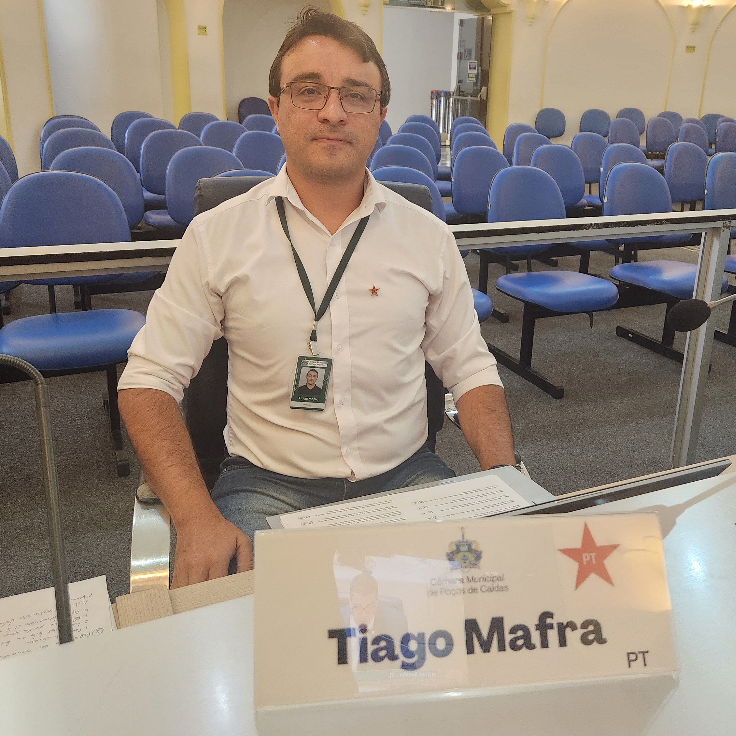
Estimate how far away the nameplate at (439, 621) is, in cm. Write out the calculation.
Endpoints: (255, 618), (667, 584)
Real span ~ 31.1 cm
Span in pixels = sqrt((667 - 255)**2 + (618 - 584)**2) = 413 px
Focal length ~ 750 px
Depth = focal length * real span / span in pixels = 750 * 31.1 / 413 = 56.5 cm
